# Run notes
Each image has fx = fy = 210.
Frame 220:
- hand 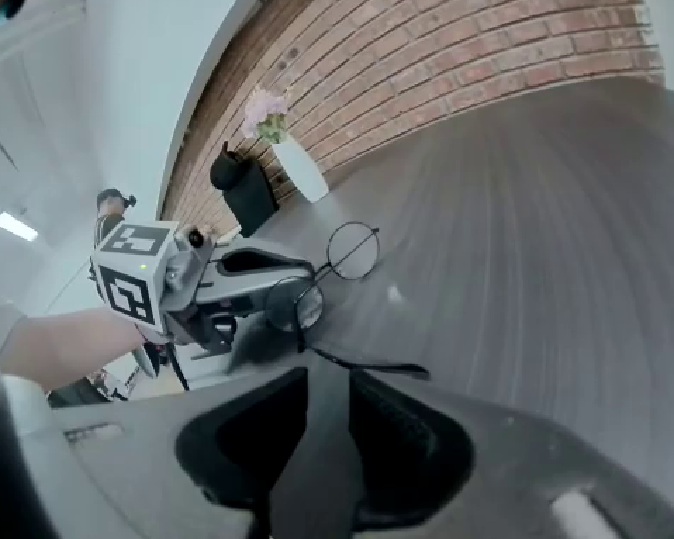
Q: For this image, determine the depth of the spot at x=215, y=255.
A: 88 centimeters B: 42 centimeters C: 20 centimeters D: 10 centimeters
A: C
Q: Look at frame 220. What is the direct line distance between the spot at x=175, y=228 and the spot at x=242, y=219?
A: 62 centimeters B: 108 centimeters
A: B
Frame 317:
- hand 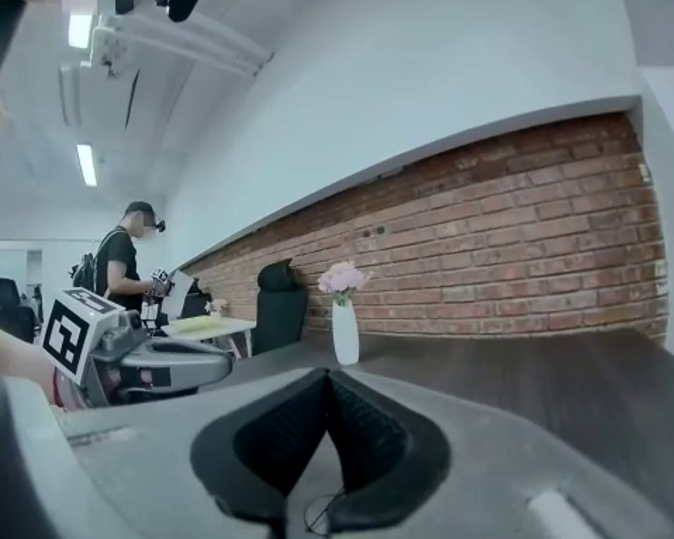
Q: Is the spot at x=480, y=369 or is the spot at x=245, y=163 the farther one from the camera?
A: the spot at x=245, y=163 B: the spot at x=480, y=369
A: A
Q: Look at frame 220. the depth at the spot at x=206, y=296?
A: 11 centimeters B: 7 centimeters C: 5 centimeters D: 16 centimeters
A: D
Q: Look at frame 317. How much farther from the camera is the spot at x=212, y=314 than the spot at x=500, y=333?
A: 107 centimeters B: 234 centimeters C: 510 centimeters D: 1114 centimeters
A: A
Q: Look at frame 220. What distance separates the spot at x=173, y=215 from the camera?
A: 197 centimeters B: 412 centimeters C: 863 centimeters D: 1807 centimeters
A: A
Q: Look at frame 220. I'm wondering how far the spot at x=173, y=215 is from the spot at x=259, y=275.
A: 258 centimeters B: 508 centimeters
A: A
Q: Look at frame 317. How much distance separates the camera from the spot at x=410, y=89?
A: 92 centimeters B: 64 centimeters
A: B
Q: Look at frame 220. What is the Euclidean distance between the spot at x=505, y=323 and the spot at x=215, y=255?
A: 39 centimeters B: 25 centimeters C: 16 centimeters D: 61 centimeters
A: B
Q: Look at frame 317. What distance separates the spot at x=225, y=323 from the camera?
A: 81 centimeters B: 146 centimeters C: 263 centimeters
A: B
